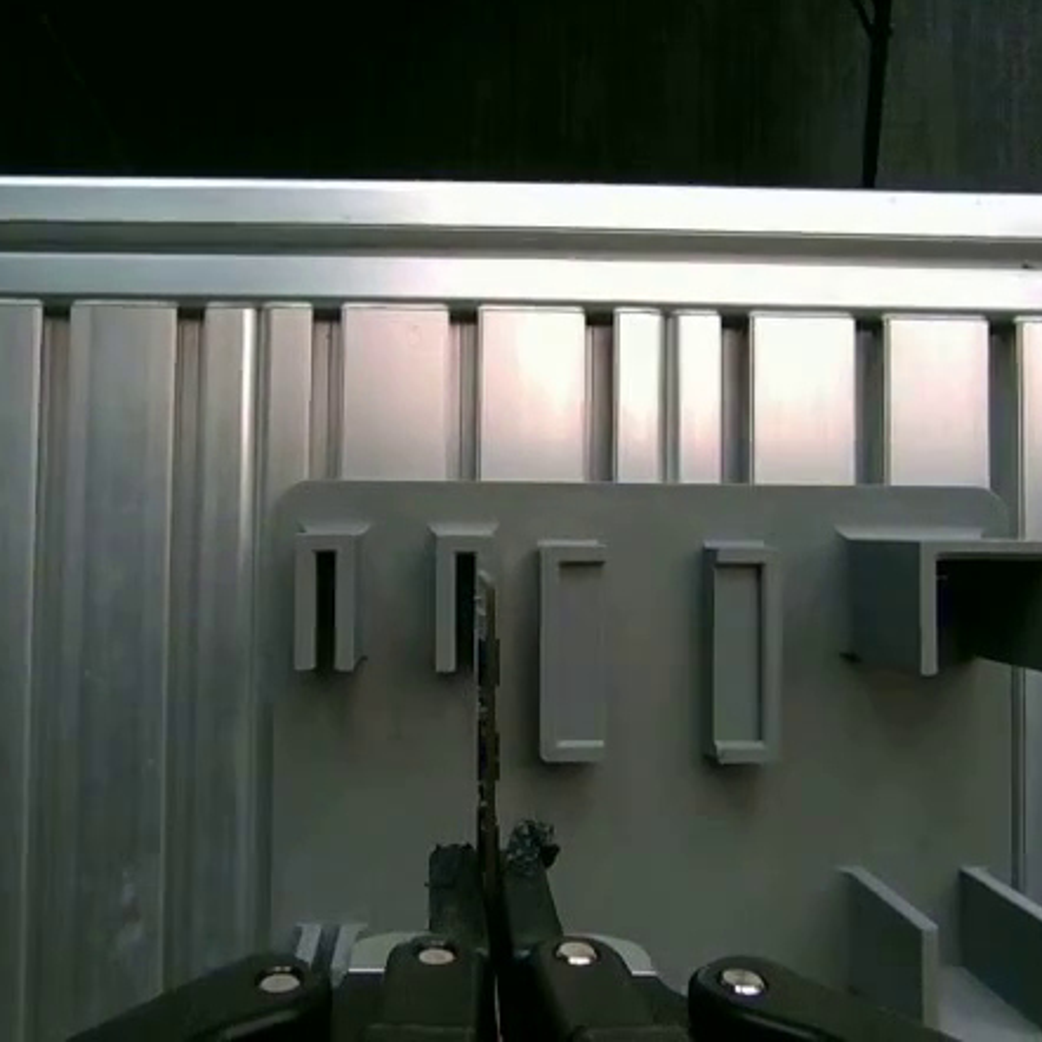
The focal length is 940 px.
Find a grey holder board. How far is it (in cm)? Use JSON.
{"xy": [698, 859], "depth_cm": 26.0}
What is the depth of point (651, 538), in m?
0.26
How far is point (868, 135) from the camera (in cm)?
106.1
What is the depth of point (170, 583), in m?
0.27
